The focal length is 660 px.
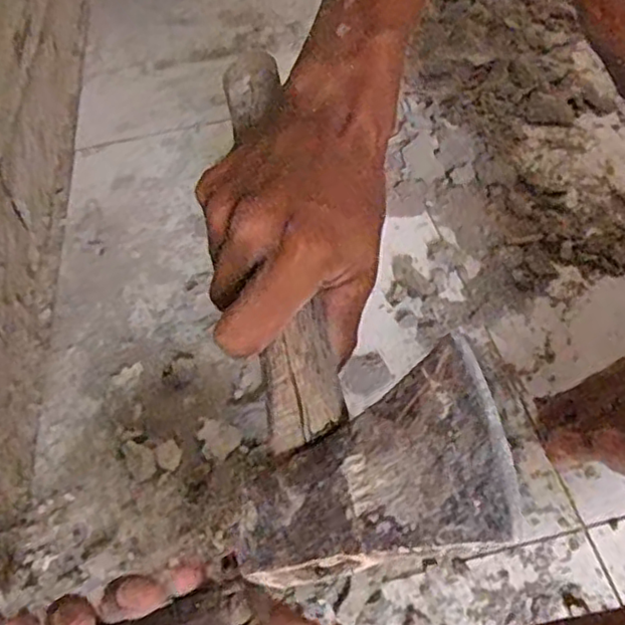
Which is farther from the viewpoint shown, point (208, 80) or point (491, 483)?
point (208, 80)

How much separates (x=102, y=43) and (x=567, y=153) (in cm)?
58.9

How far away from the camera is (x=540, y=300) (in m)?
0.511

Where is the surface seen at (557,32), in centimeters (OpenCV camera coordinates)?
(29.0, -33.1, 73.5)

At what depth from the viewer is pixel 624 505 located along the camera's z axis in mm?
414

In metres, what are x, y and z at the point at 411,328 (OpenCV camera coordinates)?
(0.075, 0.009, 0.504)

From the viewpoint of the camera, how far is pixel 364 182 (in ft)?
0.955

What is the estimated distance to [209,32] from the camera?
84.5 cm

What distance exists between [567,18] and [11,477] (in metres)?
0.747

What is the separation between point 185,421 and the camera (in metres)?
0.474

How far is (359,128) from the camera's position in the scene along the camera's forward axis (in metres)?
0.296

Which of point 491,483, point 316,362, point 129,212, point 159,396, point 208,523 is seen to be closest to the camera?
point 491,483

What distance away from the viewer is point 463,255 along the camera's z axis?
540 millimetres

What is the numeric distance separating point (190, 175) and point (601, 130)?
1.358ft

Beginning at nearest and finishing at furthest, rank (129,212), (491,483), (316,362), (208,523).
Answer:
1. (491,483)
2. (316,362)
3. (208,523)
4. (129,212)

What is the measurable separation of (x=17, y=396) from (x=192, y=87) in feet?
1.372

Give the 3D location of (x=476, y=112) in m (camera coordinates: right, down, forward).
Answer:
(0.168, -0.205, 0.647)

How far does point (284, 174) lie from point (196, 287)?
0.913 feet

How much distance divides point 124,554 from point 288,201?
0.867 ft

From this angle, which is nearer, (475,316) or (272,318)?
(272,318)

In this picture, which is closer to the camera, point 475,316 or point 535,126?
point 475,316

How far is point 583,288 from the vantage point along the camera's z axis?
516 millimetres

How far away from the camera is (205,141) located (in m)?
0.689
